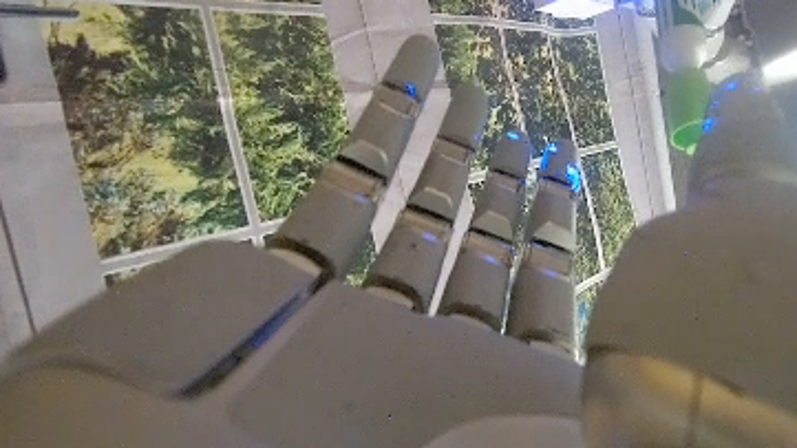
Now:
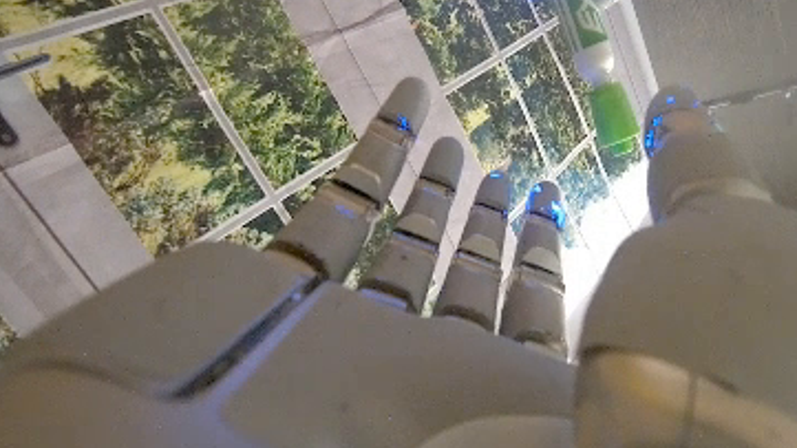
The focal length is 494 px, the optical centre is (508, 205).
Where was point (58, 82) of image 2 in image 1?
[76, 40]
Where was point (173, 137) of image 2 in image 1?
[173, 133]
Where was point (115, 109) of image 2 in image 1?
[124, 85]
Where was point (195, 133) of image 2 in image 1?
[198, 136]
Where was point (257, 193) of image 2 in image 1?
[240, 219]
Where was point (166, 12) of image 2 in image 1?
[215, 14]
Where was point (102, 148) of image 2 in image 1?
[92, 118]
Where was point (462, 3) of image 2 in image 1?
[506, 103]
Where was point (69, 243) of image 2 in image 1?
[9, 205]
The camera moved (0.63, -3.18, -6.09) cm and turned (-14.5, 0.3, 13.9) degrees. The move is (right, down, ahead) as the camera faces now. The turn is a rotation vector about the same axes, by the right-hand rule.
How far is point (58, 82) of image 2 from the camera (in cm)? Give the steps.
Match in image 1: (76, 40)
Lens distortion: small, but non-square pixels can throw off triangulation
Estimated depth ≈ 41.5 cm
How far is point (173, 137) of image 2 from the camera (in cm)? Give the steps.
Match in image 1: (173, 133)
Lens distortion: small
With the camera's turn undone = (173, 133) rotated by (14.5, -0.3, -13.9) degrees = (129, 89)
Shift in y = 89 - 137 = -48 px
Pixels from centre = 89 - 205 = -116 px
Depth = (focal length · move down - pixels from centre · move ahead) / shift = (494 · (-3.18) - (-116) · (-6.09)) / (-48) = (-1570.92 - 706.44) / (-48) = -2277.36 / (-48) = 47.4 cm
